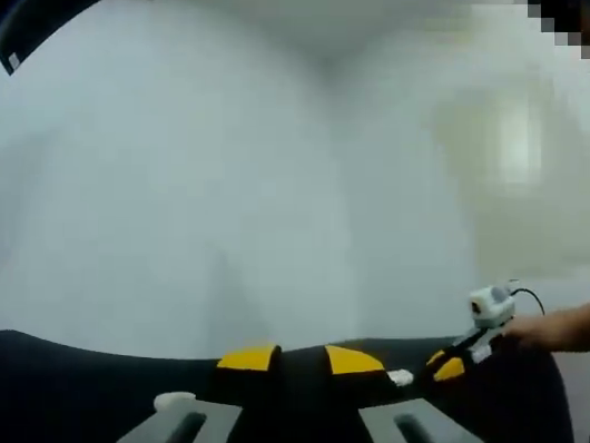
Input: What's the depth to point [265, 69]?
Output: approx. 950mm
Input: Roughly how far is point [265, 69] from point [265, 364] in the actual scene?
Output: approx. 1178mm
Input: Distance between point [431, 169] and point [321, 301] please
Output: approx. 644mm
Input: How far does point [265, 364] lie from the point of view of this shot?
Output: approx. 80mm
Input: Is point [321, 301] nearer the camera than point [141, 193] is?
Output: no
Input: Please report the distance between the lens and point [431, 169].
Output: approx. 772mm
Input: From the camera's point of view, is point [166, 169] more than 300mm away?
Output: yes
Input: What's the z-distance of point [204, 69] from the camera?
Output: approx. 740mm
